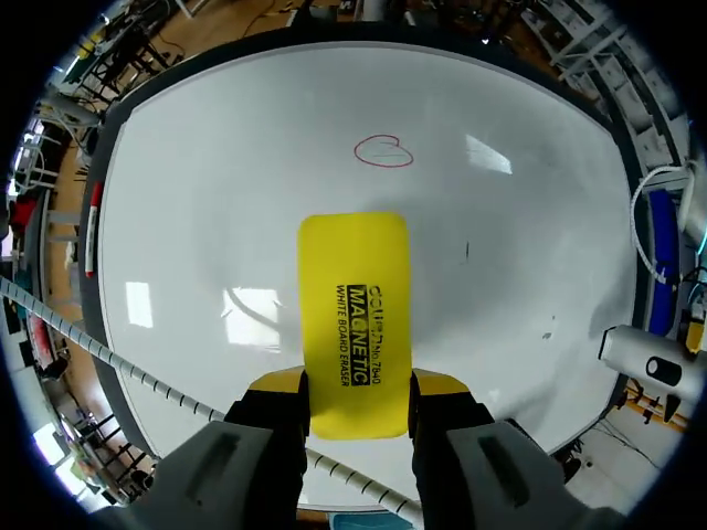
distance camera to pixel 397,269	92 mm
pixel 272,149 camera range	170 mm
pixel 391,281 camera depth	91 mm
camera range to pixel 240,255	173 mm
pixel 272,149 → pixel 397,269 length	157 mm
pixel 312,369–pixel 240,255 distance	127 mm
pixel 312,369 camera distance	88 mm
